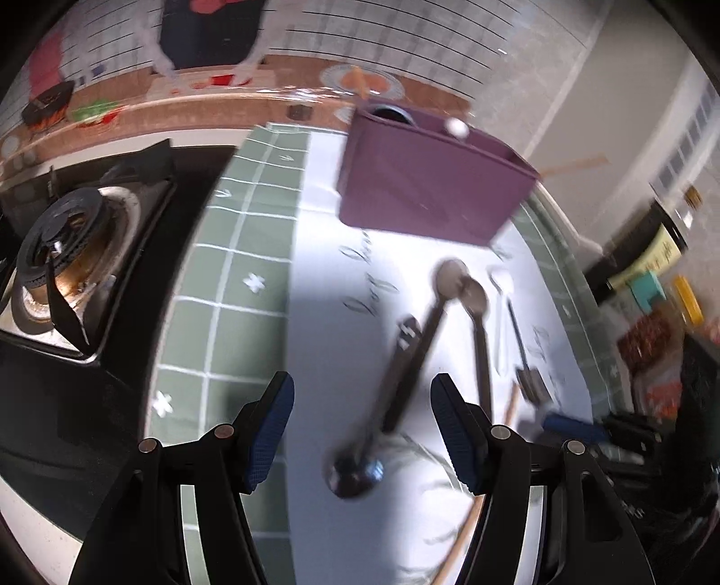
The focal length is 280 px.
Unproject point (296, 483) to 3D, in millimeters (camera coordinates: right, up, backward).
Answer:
(-36, -99, -128)

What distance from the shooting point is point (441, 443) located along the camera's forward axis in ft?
0.527

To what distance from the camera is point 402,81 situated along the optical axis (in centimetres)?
29.2

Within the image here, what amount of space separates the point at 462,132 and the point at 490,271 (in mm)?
146

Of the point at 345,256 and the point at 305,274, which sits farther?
the point at 345,256

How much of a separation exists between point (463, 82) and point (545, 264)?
0.953 feet

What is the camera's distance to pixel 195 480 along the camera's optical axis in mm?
50

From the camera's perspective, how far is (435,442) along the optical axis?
16.1cm

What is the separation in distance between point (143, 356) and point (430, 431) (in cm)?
19.3

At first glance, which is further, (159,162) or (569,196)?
(569,196)

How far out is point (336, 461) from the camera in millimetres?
140

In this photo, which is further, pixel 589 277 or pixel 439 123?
pixel 589 277

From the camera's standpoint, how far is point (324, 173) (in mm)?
288

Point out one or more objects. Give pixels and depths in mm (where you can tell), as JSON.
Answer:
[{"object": "metal spoon", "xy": [356, 470], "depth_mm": 140}, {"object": "gas stove burner", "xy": [68, 257]}, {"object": "purple utensil holder", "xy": [432, 185], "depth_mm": 211}, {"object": "green checked cloth", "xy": [225, 270], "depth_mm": 184}]

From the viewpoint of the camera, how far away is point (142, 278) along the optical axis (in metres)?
0.159

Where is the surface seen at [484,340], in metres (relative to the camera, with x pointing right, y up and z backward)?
(0.104, -0.030, -0.215)

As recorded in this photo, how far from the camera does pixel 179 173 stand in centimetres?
23.0
